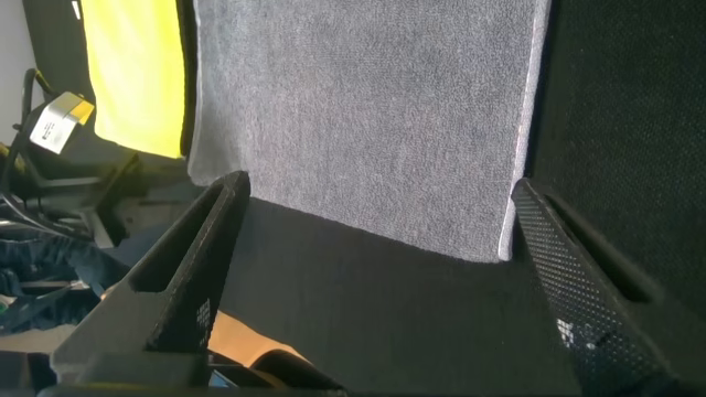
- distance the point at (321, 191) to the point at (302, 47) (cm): 11.5
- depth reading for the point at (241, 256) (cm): 40.9
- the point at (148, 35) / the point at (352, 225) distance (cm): 35.7
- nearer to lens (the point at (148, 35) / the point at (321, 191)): point at (321, 191)
